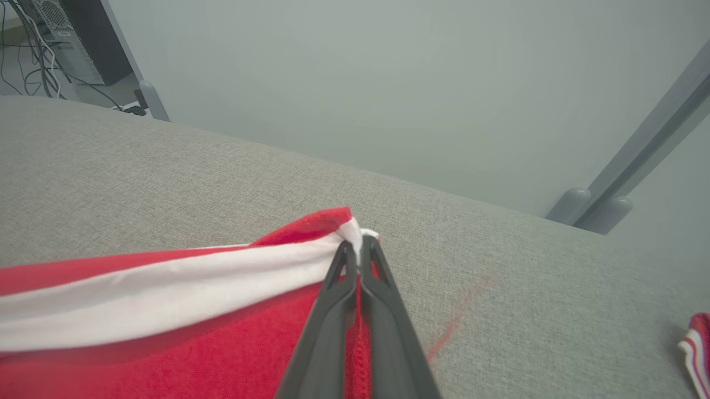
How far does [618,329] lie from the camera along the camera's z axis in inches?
6.56

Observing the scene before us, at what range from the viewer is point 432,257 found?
0.201 meters

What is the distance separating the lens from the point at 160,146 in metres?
0.297

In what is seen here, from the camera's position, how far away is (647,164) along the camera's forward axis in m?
0.397

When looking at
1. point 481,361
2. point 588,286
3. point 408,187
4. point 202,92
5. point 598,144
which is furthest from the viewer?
point 202,92

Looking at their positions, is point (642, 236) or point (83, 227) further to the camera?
point (642, 236)

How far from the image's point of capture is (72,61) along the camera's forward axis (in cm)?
89.7

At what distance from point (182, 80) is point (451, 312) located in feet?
2.389

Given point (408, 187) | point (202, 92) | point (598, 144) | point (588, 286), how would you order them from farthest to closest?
1. point (202, 92)
2. point (598, 144)
3. point (408, 187)
4. point (588, 286)

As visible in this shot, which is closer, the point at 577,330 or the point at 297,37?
the point at 577,330

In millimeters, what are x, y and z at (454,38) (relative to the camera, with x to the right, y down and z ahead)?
(140, -259, 379)

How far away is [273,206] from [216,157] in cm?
10.8

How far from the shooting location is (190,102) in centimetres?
63.9

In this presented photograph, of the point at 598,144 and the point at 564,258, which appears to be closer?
the point at 564,258

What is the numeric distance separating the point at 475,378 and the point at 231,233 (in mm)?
188

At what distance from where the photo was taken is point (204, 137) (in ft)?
1.033

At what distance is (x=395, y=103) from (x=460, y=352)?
42.4 centimetres

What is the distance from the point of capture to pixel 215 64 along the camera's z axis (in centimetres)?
54.3

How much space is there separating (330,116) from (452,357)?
0.489 meters

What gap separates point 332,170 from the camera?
10.90 inches

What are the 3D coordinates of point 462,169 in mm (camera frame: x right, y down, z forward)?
(202, -99, 514)

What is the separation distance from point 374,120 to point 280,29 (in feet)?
0.709

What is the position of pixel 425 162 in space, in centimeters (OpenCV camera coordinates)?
(13.6, -11.5, 53.1)
